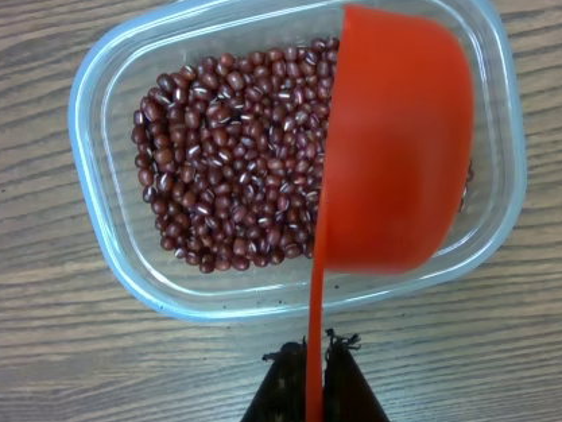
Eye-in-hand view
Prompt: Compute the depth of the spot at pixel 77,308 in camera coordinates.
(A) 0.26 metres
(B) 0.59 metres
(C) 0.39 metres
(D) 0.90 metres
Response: (A) 0.26 metres

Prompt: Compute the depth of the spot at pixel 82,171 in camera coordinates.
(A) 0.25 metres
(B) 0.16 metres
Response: (B) 0.16 metres

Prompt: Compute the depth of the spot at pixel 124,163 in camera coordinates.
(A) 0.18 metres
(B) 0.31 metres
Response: (A) 0.18 metres

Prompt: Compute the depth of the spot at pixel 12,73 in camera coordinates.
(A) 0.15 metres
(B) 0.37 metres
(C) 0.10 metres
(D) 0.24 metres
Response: (D) 0.24 metres

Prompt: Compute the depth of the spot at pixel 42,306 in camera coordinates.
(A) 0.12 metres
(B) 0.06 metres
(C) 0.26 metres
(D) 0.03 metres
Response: (C) 0.26 metres

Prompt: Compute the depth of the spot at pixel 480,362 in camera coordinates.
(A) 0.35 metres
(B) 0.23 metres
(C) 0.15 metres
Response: (B) 0.23 metres

